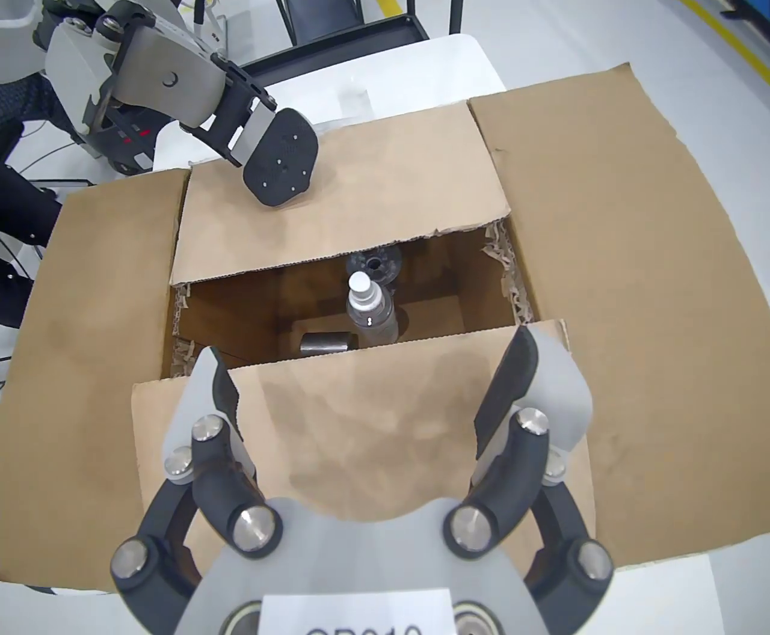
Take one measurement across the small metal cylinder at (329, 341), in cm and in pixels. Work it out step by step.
True size ≈ 6.2 cm
Edge pixels: (300, 345), (358, 338)
Size in pixels = √((358 - 300)² + (345 - 338)²) = 58 px
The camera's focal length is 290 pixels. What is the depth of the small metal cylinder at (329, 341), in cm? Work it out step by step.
Depth = focal length × true size / size in pixels = 290 × 6.2 / 58 = 31.0 cm
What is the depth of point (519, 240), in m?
0.167
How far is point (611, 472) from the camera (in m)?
0.126
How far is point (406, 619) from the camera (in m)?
0.047
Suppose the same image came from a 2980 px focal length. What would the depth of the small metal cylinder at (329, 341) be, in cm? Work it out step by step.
Depth = focal length × true size / size in pixels = 2980 × 6.2 / 58 = 318.6 cm
